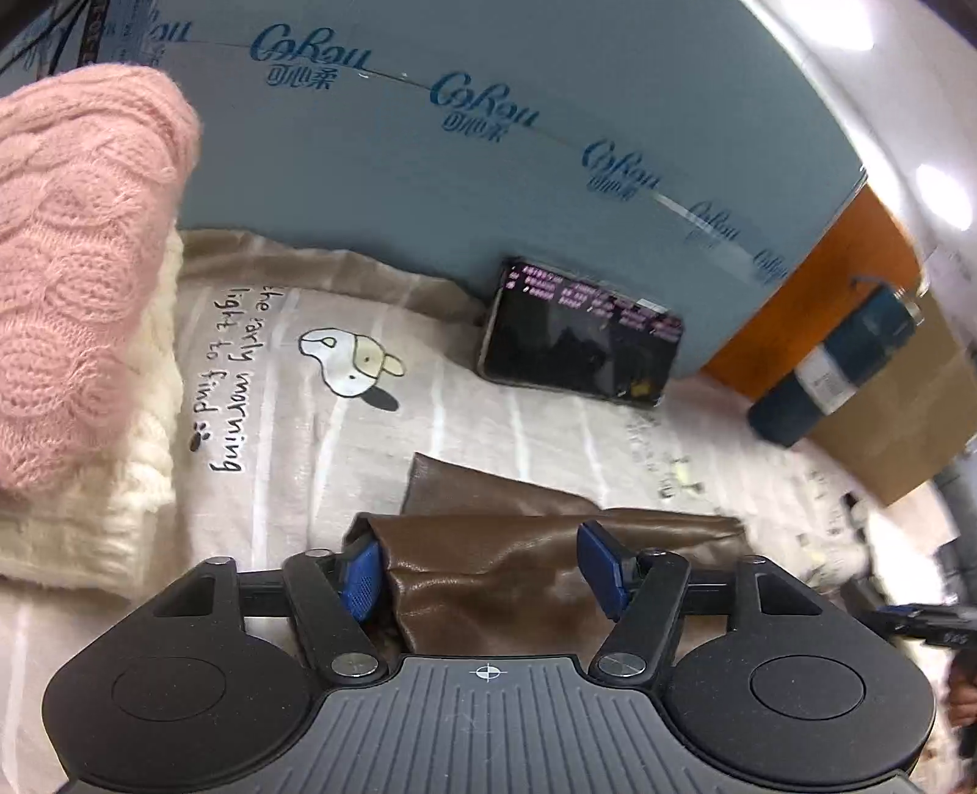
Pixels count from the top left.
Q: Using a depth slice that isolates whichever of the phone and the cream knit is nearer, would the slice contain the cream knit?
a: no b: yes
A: b: yes
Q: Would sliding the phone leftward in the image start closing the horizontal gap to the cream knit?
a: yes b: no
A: a: yes
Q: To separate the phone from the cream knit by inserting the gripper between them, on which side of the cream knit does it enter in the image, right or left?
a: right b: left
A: a: right
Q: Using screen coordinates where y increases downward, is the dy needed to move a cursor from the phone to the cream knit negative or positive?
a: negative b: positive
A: b: positive
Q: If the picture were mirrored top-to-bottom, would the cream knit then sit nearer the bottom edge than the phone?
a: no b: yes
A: a: no
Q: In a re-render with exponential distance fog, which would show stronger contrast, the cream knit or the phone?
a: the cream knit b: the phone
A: a: the cream knit
